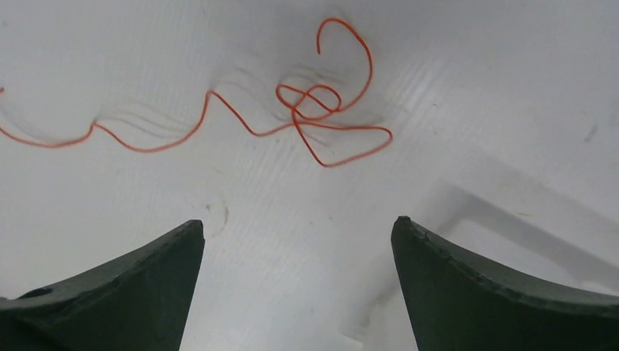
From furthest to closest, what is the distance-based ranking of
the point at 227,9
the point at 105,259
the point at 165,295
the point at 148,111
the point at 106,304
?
the point at 105,259
the point at 148,111
the point at 227,9
the point at 165,295
the point at 106,304

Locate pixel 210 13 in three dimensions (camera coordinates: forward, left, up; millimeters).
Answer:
(212, 62, 101)

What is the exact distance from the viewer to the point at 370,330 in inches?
12.30

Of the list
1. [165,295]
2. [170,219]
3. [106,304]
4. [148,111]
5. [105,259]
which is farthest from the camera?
[105,259]

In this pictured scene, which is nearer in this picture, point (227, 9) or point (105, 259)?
point (227, 9)

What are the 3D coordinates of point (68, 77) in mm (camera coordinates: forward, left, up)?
(239, 174, 70)

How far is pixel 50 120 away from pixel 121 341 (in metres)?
0.252

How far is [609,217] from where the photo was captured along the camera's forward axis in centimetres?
25.2

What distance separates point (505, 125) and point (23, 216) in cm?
40.9

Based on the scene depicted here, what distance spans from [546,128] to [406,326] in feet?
0.550

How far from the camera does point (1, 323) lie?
0.046 metres

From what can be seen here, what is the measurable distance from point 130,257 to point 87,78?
0.201 m

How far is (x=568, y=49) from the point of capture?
0.204 meters

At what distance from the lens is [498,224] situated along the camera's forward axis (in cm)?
26.3

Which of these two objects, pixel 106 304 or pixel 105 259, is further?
pixel 105 259

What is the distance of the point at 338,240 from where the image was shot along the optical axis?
28.5 cm

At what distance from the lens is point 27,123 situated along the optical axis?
0.259 m

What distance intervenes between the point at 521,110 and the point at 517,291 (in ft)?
0.626

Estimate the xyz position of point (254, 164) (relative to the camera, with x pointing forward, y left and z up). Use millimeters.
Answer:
(259, 42, 8)

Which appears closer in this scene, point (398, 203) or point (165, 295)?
point (165, 295)

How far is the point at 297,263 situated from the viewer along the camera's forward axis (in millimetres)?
301

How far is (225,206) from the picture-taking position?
0.279 meters

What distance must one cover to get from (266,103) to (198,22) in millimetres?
66
